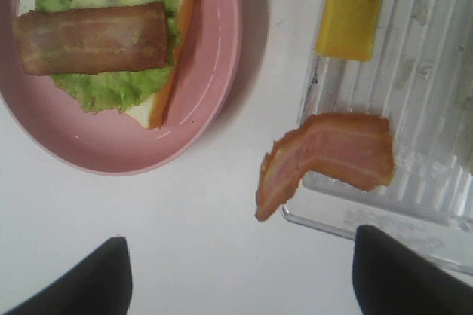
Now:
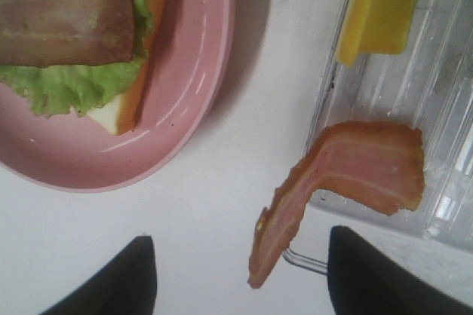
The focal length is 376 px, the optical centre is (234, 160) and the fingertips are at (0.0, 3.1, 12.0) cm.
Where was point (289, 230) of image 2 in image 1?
[286, 188]
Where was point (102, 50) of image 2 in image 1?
[142, 59]
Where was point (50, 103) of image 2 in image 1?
[97, 102]
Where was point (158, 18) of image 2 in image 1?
[184, 35]
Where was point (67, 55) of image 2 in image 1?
[113, 64]
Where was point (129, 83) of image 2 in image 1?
[161, 85]
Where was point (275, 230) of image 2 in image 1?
[275, 179]
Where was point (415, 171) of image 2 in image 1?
[386, 153]
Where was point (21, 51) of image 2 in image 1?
[77, 62]
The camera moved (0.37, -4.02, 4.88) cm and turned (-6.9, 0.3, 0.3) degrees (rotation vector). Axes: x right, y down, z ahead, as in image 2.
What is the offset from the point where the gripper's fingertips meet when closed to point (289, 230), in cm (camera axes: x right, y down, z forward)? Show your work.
Same point in image 1: (286, 188)
Lens distortion: small
Corrected for the turn = (286, 188) rotated by (6.9, -0.3, -0.3) degrees = (284, 142)
Parallax in y = 142 - 230 = -88 px
Pixels from centre = 142 - 160 = -18 px
Depth = (focal length * move down - pixels from centre * move ahead) / parallax = (376 * (-4.02) - (-18) * 4.88) / (-88) = (-1511.52 - (-87.84)) / (-88) = -1423.68 / (-88) = 16.2 cm
Right of the camera = (x - centre x) * depth / focal length = (289 - 234) * 16.2 / 376 = 2.4 cm
Down from the camera = (y - centre y) * depth / focal length = (230 - 160) * 16.2 / 376 = 3.0 cm
Offset = (right, down, depth) - fingertips = (2.4, 3.0, 16.2) - (0.0, 3.1, 12.0) = (2.4, -0.1, 4.2) cm
Between the fingers? no
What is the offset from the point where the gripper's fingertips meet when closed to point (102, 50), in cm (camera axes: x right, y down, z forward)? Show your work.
Same point in image 1: (142, 59)
Lens distortion: small
Corrected for the turn = (142, 59) rotated by (6.9, -0.3, -0.3) degrees = (135, 9)
Parallax in y = 9 - 50 = -41 px
Pixels from centre = 9 - 160 = -151 px
Depth = (focal length * move down - pixels from centre * move ahead) / parallax = (376 * (-4.02) - (-151) * 4.88) / (-41) = (-1511.52 - (-736.88)) / (-41) = -774.64 / (-41) = 18.9 cm
Right of the camera = (x - centre x) * depth / focal length = (102 - 234) * 18.9 / 376 = -6.6 cm
Down from the camera = (y - centre y) * depth / focal length = (50 - 160) * 18.9 / 376 = -5.5 cm
Offset = (right, down, depth) - fingertips = (-6.6, -5.5, 18.9) - (0.0, 3.1, 12.0) = (-6.6, -8.6, 6.9) cm
Between the fingers? no
